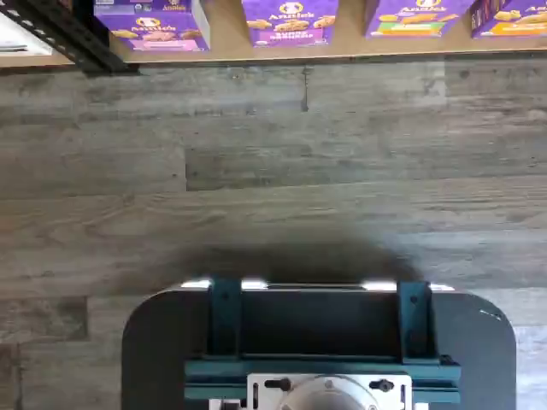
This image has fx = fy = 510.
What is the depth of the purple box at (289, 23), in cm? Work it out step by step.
Actual size ≈ 13.7 cm
Endpoints: (247, 23), (333, 23)
Size in the image = 333 - 247 = 86 px
Depth = focal length × actual size / size in the image = 510 × 13.7 / 86 = 81.2 cm
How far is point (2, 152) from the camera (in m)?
1.007
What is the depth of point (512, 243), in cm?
97.9
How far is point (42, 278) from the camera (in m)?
1.003
